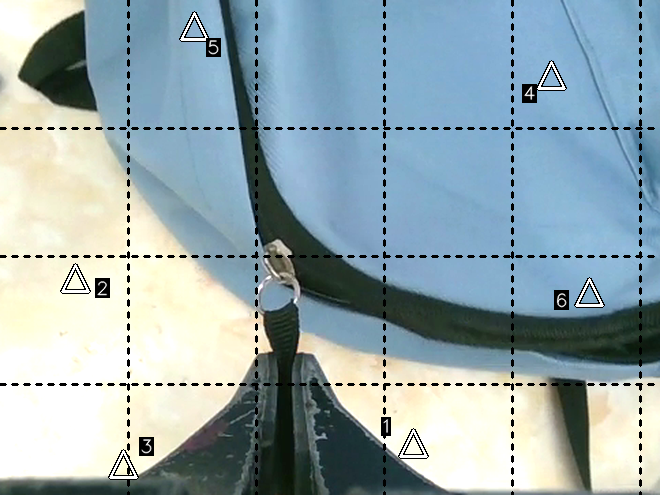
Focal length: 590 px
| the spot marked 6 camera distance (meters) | 0.220 |
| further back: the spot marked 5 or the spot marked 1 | spot marked 1 |
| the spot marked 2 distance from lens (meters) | 0.235 |
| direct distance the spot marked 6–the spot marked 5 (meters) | 0.165 |
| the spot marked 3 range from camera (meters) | 0.224 |
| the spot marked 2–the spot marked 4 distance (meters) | 0.208 |
